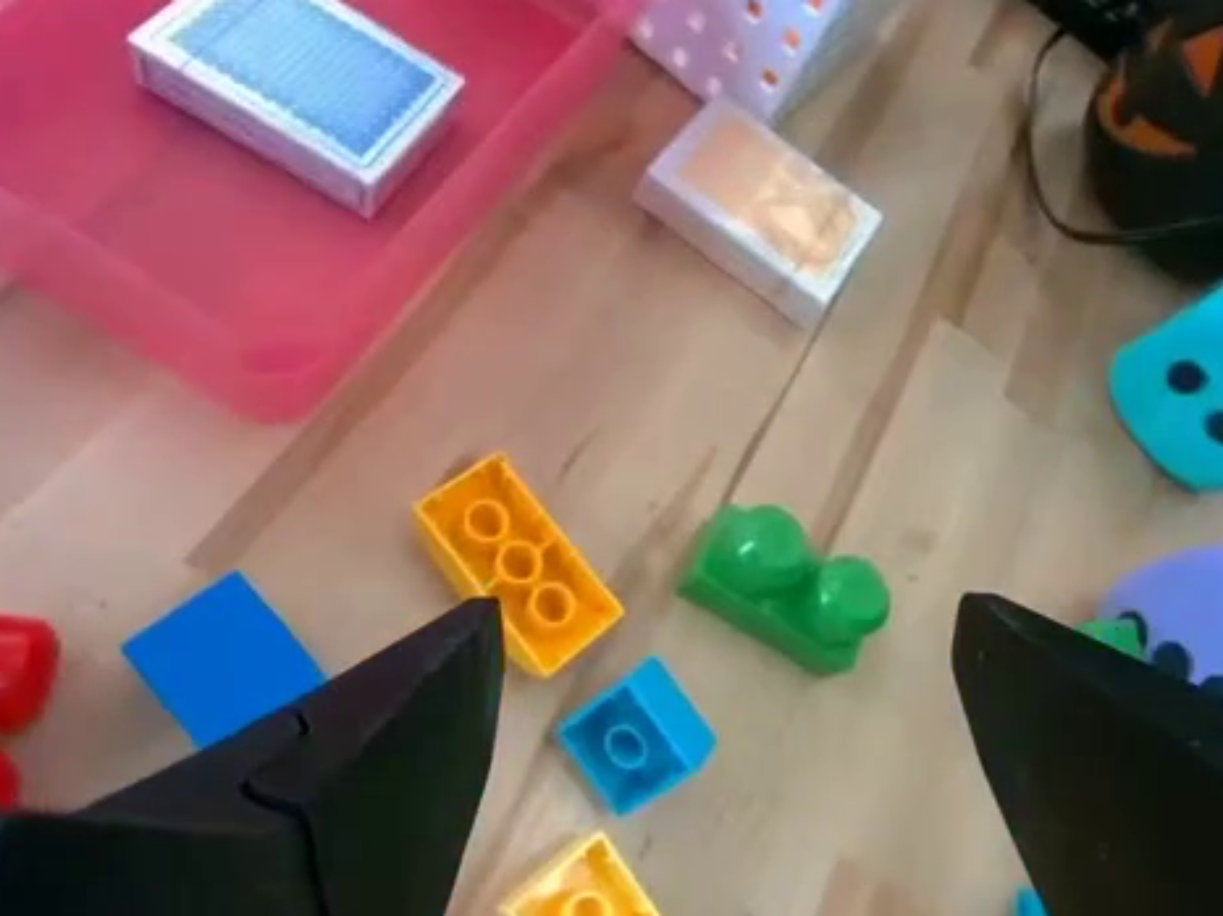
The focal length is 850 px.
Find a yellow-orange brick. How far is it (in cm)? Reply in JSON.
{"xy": [513, 557], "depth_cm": 25.8}
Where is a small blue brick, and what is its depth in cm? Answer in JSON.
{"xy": [631, 730], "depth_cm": 24.2}
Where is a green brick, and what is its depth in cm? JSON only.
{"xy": [783, 578], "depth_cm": 27.0}
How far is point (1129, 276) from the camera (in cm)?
45.3
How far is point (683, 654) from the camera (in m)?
0.284
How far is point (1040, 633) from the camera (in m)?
0.092
